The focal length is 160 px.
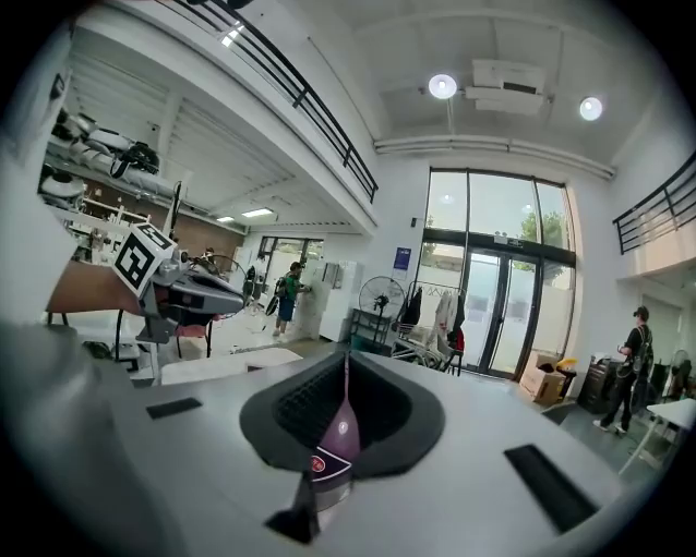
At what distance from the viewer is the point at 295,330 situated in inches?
149.29

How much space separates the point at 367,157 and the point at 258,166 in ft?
8.399

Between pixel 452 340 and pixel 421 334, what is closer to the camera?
pixel 452 340

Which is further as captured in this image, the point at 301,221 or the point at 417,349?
the point at 301,221

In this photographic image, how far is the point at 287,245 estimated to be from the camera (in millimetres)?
5381

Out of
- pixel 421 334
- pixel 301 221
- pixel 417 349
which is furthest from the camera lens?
pixel 301 221

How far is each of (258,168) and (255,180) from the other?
46.9 centimetres

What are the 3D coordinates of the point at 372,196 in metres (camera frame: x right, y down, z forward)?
(0.597, -1.993, 3.745)

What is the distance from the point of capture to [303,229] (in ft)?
15.633

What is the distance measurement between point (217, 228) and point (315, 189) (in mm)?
4825

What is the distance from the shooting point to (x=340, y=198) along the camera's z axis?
2412 mm

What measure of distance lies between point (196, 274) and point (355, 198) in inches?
113.51

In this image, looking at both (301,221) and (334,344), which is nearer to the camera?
(334,344)

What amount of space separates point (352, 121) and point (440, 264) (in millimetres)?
3590

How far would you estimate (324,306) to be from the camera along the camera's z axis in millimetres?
3521

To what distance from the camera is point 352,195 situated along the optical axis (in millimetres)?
2607

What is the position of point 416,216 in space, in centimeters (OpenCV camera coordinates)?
(148.7, -135.3, 331.7)

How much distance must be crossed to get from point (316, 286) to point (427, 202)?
3.130 m

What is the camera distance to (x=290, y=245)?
5.310m

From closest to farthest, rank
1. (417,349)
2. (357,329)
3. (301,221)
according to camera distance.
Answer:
1. (417,349)
2. (357,329)
3. (301,221)

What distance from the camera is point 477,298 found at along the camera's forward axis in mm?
2760

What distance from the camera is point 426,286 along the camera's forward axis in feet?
10.420

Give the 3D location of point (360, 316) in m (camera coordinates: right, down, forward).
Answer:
(0.265, 0.811, 3.451)
